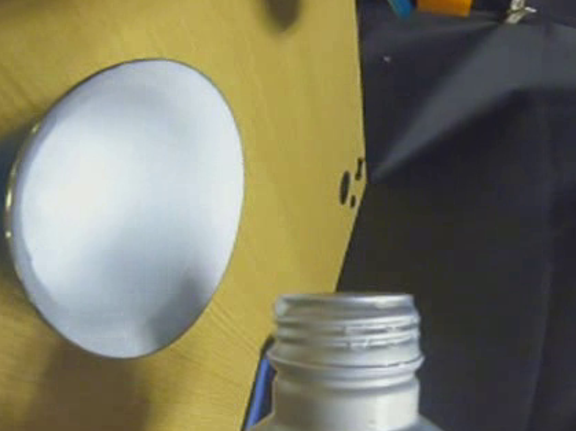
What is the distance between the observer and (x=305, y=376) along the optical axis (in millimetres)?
81

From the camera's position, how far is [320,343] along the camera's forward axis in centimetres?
8.2

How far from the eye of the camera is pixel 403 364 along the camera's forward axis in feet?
0.269

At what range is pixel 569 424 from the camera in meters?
0.373

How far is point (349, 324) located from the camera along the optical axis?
0.081 metres

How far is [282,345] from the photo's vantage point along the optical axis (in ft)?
0.287

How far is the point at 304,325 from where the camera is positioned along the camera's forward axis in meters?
0.084

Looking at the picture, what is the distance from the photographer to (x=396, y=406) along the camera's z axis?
0.263ft
